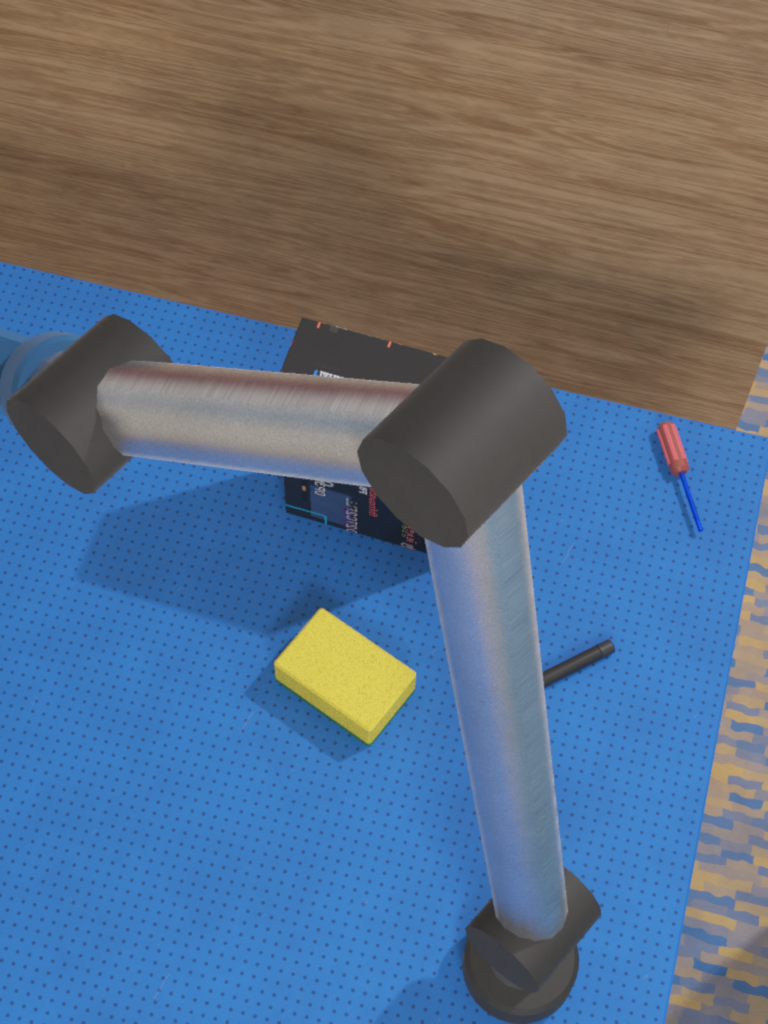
<question>Compared with pixel (457, 791), is pixel (523, 747) farther from the camera?</question>
<answer>No</answer>
<question>Between the screwdriver near (677, 461) and pixel (533, 1007), which is further from where the shot was taken?</question>
<answer>It would be the screwdriver near (677, 461).</answer>
<question>For this image, is pixel (362, 636) less than 0.8 metres away from the camera?</question>
<answer>No</answer>
<question>Depth-wise, which is further back, pixel (511, 157) or pixel (695, 543)?</question>
<answer>Looks like pixel (511, 157).</answer>
<question>How far does the sponge near (345, 677) lie from the point of view of this shot?</question>
<answer>It's about 1.46 metres away.</answer>
<question>What is the depth value of pixel (309, 329)?</question>
<answer>1.40 metres or so.</answer>
<question>How far is the screwdriver near (677, 461) located from the sponge near (345, 677)?</question>
<answer>That's roughly 0.36 metres.</answer>
